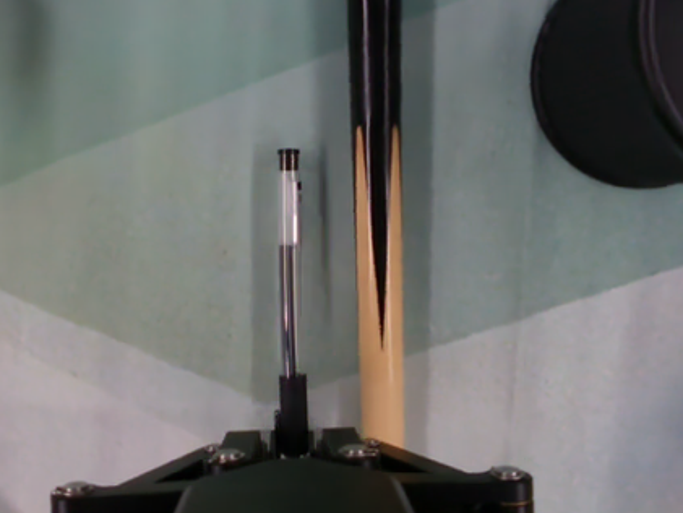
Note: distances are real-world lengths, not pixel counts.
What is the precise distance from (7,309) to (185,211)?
0.256 feet

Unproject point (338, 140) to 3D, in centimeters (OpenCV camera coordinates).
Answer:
(-0.1, -4.3, 27.2)

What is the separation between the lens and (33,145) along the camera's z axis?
0.267 metres

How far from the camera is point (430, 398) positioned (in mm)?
285

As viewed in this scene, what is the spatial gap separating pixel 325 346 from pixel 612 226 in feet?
0.382

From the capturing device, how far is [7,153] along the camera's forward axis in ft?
0.876

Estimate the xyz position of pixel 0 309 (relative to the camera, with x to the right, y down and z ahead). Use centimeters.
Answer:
(-13.0, 2.0, 27.3)

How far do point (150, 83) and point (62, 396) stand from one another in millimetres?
124

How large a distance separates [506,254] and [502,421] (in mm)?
65

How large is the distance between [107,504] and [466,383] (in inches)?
7.23

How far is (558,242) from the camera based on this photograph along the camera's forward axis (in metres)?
0.281

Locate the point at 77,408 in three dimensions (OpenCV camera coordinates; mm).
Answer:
(-102, 59, 279)

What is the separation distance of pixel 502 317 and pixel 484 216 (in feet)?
0.128

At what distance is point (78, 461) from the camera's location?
28.1cm

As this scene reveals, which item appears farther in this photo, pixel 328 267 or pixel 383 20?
pixel 328 267

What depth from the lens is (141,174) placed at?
0.886 feet

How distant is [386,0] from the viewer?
25.4 cm

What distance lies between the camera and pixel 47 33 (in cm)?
26.3

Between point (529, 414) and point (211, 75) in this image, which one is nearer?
point (211, 75)

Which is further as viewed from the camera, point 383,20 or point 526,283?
point 526,283

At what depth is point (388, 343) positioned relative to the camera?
0.269 metres
